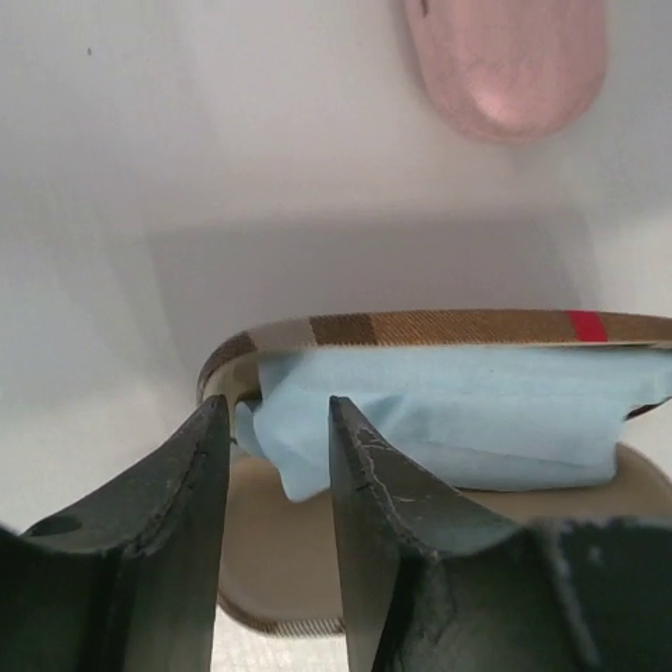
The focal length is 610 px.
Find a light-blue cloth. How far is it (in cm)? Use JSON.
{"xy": [501, 416], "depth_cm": 19.7}
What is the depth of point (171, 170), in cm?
19.8
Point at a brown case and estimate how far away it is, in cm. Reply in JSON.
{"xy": [279, 573], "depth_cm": 16.3}
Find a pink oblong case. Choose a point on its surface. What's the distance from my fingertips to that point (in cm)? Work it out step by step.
Where the fingertips would meet: pixel (277, 411), depth ≈ 14.9 cm
Pink oblong case: pixel (510, 52), depth ≈ 18.3 cm
Forward = object depth − fingertip depth = 18.3 − 14.9 = 3.4 cm
Right of the fingertips ≈ 7.0 cm
Down from the fingertips ≈ -10.5 cm
Total distance = √(forward² + right² + down²) = √(3.4² + 7.0² + (-10.5)²) = 13.1 cm
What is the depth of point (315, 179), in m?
0.206
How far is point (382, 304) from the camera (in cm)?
21.2
